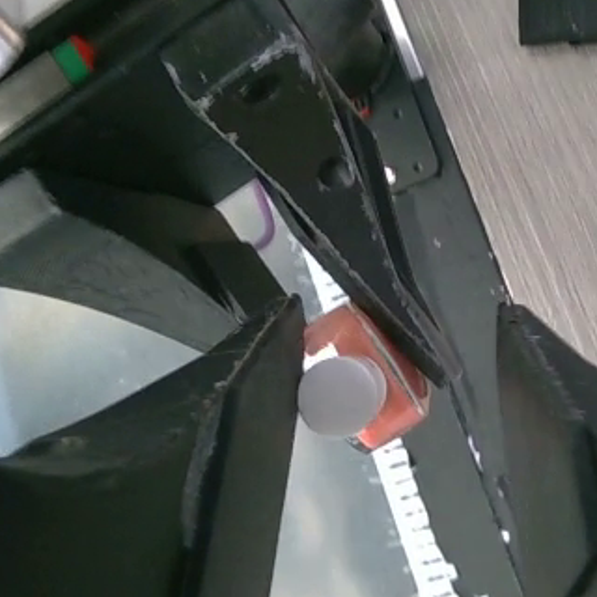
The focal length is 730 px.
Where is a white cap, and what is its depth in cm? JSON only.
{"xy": [342, 388], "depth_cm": 15.6}
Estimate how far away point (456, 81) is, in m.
0.490
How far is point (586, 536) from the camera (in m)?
0.066
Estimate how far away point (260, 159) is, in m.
0.139
